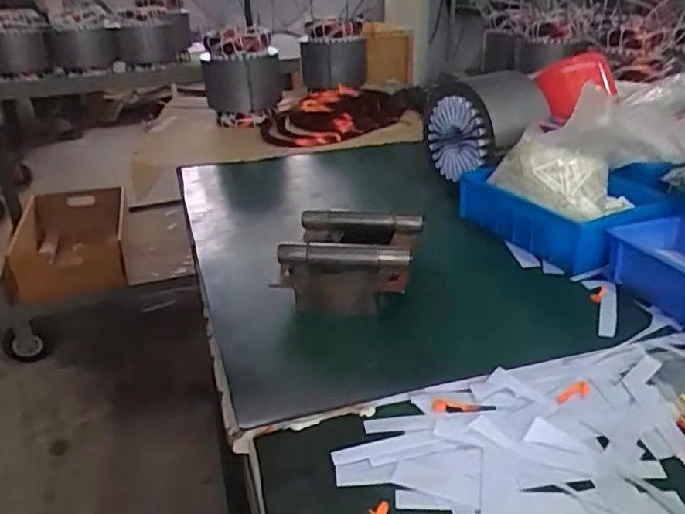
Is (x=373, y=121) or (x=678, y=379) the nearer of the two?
(x=678, y=379)

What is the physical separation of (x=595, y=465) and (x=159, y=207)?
87.41 inches

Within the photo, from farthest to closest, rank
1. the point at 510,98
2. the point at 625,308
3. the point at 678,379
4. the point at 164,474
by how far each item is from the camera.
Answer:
the point at 164,474 > the point at 510,98 > the point at 625,308 > the point at 678,379

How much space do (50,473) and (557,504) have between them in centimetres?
153.1

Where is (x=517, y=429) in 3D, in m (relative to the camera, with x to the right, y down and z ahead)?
(0.128, 0.126, 0.444)

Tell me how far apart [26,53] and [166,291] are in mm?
814

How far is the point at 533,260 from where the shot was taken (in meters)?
0.672

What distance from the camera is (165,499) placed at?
1490 millimetres

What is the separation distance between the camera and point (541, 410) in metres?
0.463

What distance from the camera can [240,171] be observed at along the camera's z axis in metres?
1.086

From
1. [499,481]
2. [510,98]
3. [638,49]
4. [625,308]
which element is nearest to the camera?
[499,481]

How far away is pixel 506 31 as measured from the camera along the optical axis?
1.601m

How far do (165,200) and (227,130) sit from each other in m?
1.211

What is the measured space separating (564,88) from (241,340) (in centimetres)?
63.8

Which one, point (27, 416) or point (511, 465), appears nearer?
point (511, 465)

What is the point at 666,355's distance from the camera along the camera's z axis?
20.36 inches

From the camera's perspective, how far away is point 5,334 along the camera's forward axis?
1.882 metres

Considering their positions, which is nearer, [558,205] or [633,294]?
[633,294]

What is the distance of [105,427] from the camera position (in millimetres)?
1624

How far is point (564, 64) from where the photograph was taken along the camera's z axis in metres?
0.910

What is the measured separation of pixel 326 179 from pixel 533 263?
45.2 centimetres

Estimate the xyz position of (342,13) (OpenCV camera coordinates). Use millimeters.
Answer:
(1, -542, 1358)

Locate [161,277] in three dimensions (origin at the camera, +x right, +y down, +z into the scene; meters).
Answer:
(-0.577, 0.064, 1.951)
